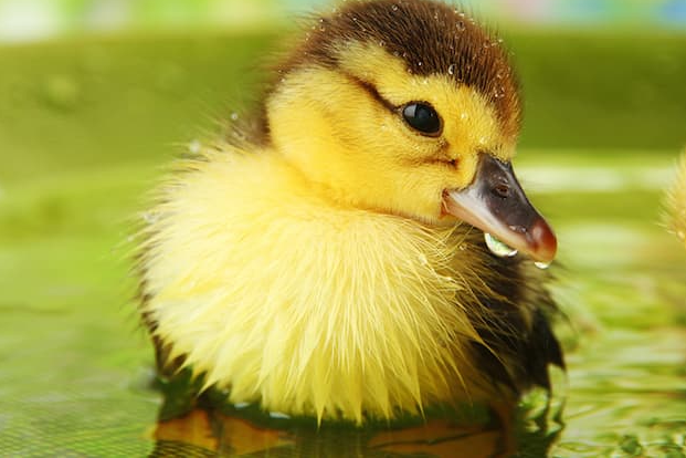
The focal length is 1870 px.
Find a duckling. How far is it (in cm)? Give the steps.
Position in the image: (360, 229)
Edge pixels: (241, 402), (493, 37)
Apparent size = √((493 - 241)² + (402 - 37)²) = 444 px
Real size ≈ 7.2 cm
Distance from the camera = focal length × real size / apparent size = 1870 × 7.2 / 444 = 30.3 cm
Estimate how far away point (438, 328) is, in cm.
30.0
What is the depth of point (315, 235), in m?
0.300
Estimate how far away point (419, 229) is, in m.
0.306
